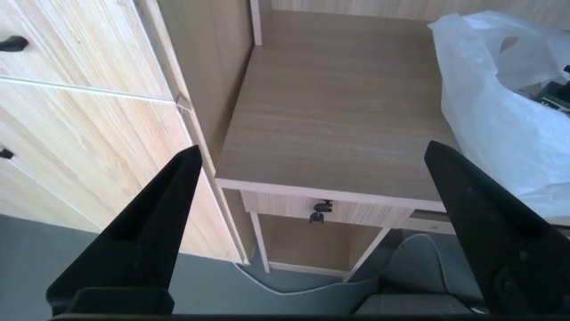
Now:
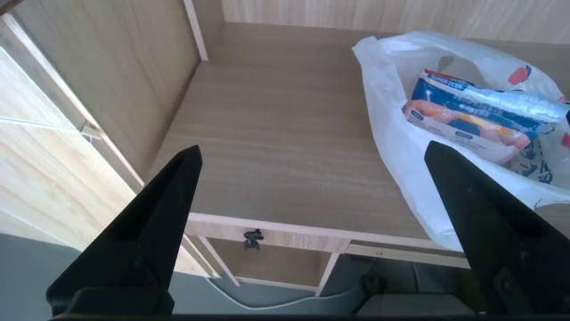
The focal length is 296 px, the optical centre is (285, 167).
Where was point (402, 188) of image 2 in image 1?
[478, 158]
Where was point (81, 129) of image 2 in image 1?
[177, 101]
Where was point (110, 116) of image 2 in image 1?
[197, 90]
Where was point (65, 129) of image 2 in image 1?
[161, 101]
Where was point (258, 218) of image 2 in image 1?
[335, 189]
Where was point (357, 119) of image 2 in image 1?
[413, 100]
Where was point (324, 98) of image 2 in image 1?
[379, 81]
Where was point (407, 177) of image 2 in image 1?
[490, 145]
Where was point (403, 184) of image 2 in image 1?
[482, 153]
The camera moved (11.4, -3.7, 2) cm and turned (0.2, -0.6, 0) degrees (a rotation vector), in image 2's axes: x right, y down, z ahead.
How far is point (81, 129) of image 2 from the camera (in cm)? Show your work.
Same point in image 1: (177, 101)
Lens distortion: small
With the camera's turn undone = (177, 101) rotated by (-0.2, 0.6, 0) degrees = (181, 102)
Parallax in x = 181 − 81 = 100 px
Pixels from centre = 181 − 285 = -104 px
Depth = (focal length × move right − pixels from centre × move ahead) ÷ parallax = (296 × 11.4 − (-104) × 2) ÷ 100 = (3374.4 − (-208)) ÷ 100 = 3582.4 ÷ 100 = 35.8 cm
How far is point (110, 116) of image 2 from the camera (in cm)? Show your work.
Same point in image 1: (197, 90)
Lens distortion: small
With the camera's turn undone = (197, 90) rotated by (-0.2, 0.6, 0) degrees = (200, 91)
Parallax in x = 200 − 110 = 90 px
Pixels from centre = 200 − 285 = -85 px
Depth = (focal length × move right − pixels from centre × move ahead) ÷ parallax = (296 × 11.4 − (-85) × 2) ÷ 90 = (3374.4 − (-170)) ÷ 90 = 3544.4 ÷ 90 = 39.4 cm
